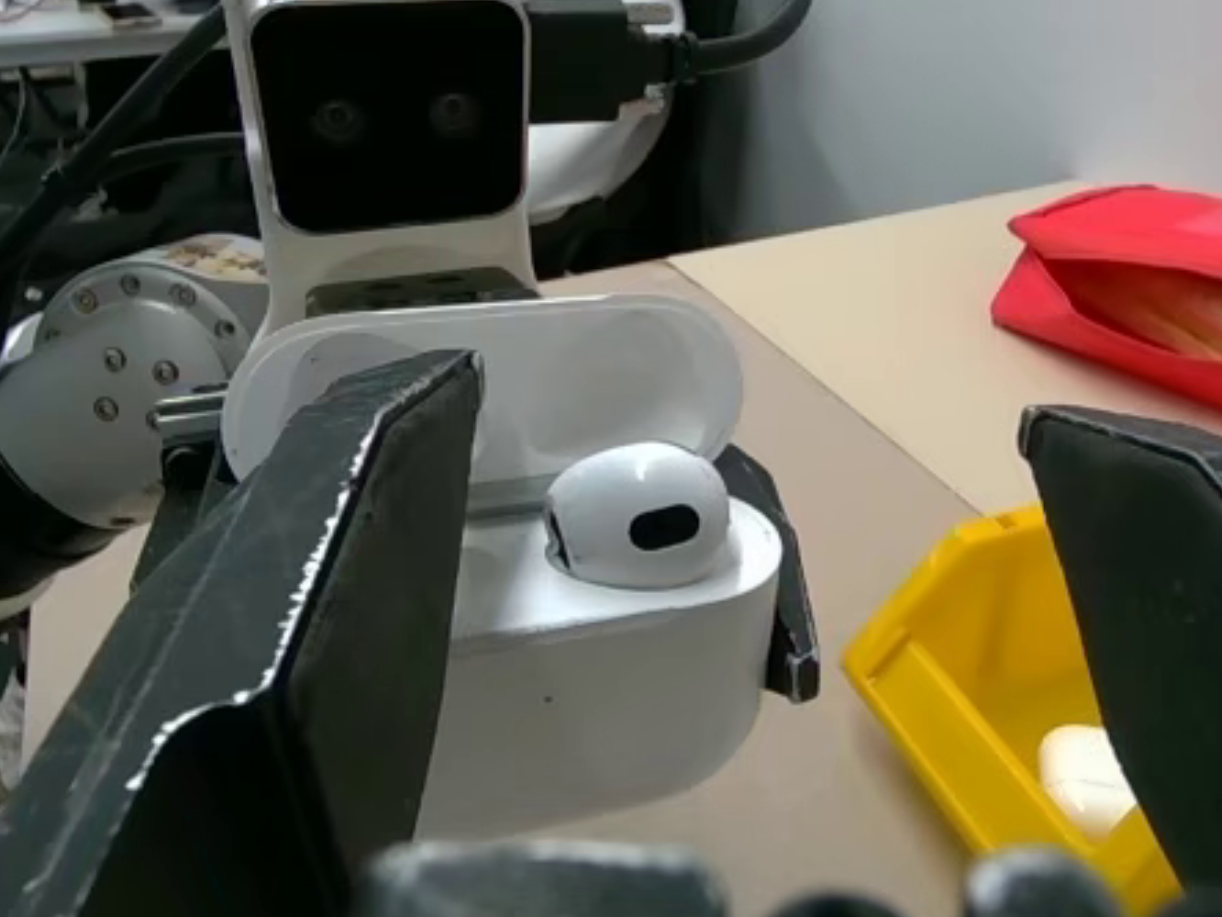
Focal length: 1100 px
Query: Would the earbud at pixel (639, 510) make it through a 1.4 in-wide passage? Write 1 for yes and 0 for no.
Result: 1
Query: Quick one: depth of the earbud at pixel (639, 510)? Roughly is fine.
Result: 12 cm
